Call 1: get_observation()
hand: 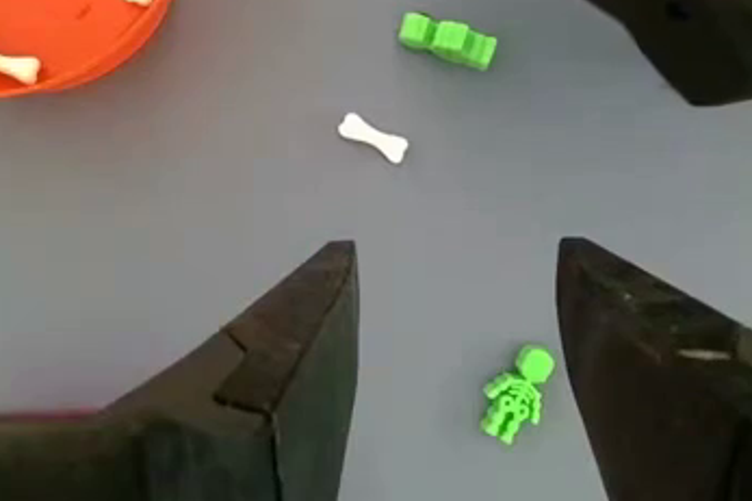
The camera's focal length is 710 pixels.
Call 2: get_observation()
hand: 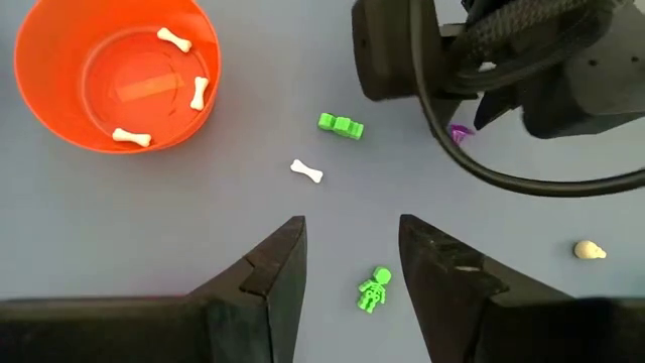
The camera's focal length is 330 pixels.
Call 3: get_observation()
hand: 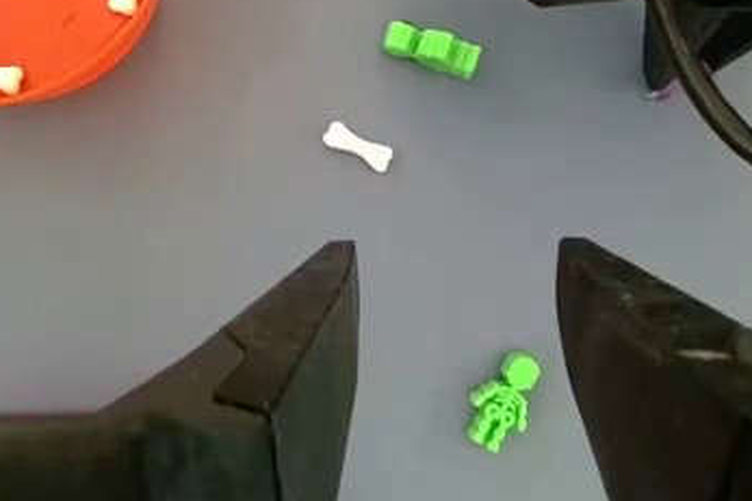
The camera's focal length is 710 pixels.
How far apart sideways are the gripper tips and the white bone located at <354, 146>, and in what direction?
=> The horizontal offset in the image from the tool tip to the white bone located at <354, 146> is 2.3 cm left.
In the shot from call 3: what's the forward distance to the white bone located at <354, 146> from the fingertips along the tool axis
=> The gripper's remaining advance to be level with the white bone located at <354, 146> is 14.4 cm.
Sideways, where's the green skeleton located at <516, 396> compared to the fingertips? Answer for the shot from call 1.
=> To be in line with the green skeleton located at <516, 396>, the fingertips should slide 3.4 cm right.
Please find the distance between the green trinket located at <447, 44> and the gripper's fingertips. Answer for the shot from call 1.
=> Measured from the fingertips, the green trinket located at <447, 44> is 15.3 cm away.
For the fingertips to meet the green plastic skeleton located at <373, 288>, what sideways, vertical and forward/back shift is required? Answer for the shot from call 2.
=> I can touch the green plastic skeleton located at <373, 288> with my fingertips by moving 2.8 cm right, 10.7 cm down and 10.6 cm forward.
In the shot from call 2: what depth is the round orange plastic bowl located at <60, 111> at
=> The camera is separated from the round orange plastic bowl located at <60, 111> by 20.9 cm.
